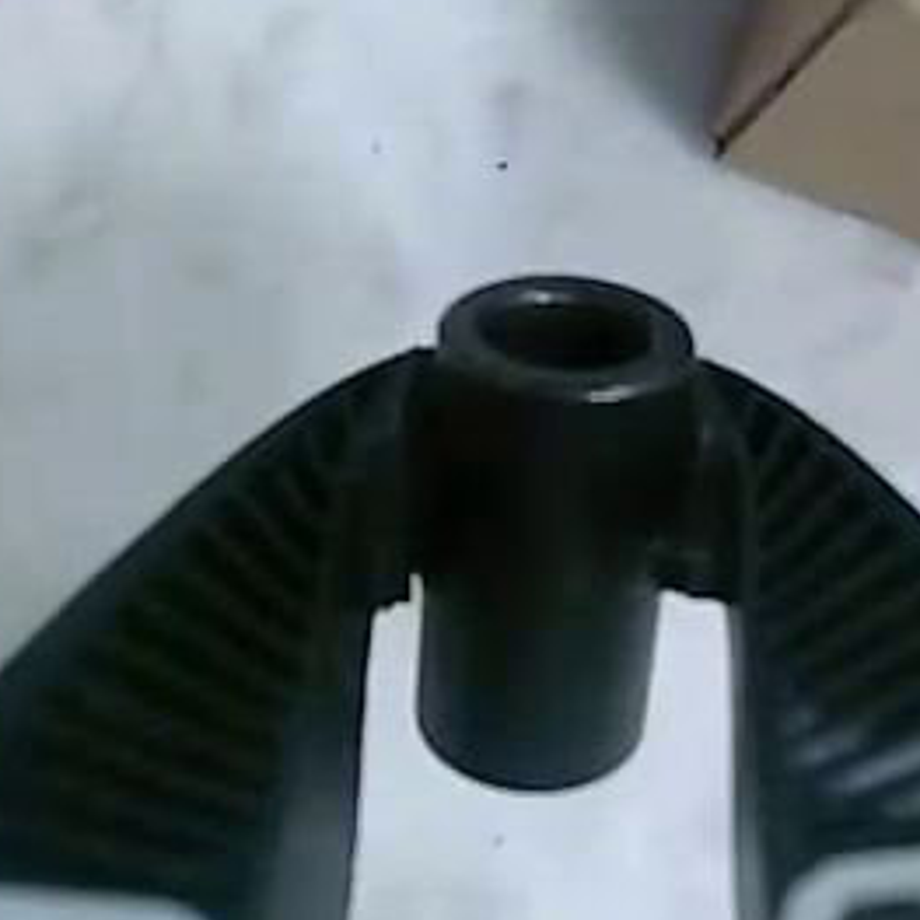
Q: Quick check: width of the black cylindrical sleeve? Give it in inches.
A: around 0.7 inches
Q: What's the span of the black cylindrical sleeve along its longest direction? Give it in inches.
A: around 1.6 inches
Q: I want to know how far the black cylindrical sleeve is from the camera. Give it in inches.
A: around 4.8 inches
